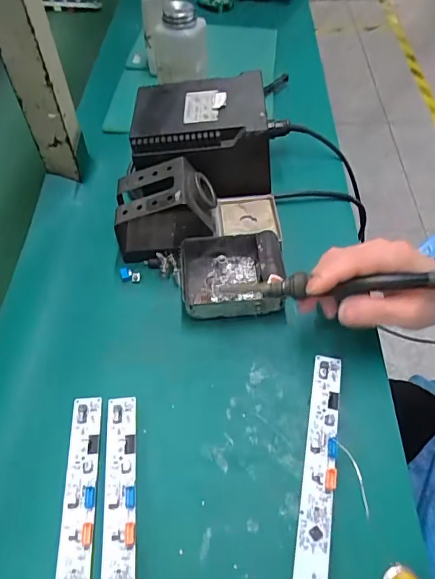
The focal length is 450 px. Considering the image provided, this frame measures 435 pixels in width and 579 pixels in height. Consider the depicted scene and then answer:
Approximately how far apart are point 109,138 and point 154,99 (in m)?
0.10

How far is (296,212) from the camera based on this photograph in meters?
0.54

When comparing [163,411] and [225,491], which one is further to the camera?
[163,411]

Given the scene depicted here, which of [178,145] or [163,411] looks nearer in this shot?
[163,411]

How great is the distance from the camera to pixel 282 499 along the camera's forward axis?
0.32 m

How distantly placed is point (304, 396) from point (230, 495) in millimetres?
95

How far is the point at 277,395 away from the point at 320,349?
0.183 ft

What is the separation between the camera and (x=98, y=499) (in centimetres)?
31.3

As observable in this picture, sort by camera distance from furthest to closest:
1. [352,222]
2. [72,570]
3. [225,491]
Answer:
[352,222], [225,491], [72,570]

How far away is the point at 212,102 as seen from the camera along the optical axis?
18.11 inches

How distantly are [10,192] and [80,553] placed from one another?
0.36 metres

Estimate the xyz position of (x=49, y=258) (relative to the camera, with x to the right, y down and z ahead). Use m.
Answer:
(-0.181, -0.034, 0.487)

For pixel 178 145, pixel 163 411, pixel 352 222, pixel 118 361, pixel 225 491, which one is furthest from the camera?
pixel 352 222

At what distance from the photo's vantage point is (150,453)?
33.7 centimetres

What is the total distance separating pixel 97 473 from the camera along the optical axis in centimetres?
32.4

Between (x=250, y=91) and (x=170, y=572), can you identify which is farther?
(x=250, y=91)

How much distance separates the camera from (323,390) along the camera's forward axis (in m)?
0.36

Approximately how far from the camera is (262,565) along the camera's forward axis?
0.978ft

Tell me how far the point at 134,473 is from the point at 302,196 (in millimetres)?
329

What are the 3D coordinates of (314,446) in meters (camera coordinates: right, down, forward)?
(0.071, 0.114, 0.330)

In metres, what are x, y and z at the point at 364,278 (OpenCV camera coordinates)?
(0.111, -0.008, 0.340)

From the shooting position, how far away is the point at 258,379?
376 mm

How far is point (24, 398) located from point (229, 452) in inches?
8.04
